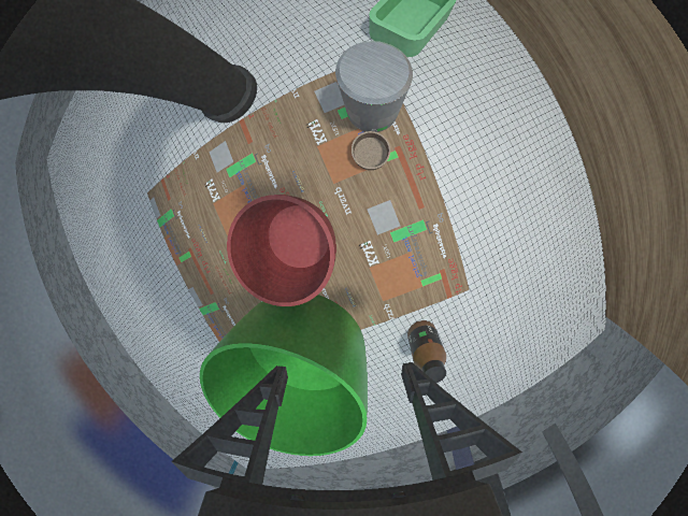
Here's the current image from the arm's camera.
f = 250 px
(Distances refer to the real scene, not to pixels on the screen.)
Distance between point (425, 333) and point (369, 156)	9.8 inches
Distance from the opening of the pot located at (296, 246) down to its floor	3.3 inches
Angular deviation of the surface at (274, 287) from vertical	7°
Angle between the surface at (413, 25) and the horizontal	0°
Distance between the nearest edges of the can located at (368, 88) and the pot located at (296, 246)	4.1 inches
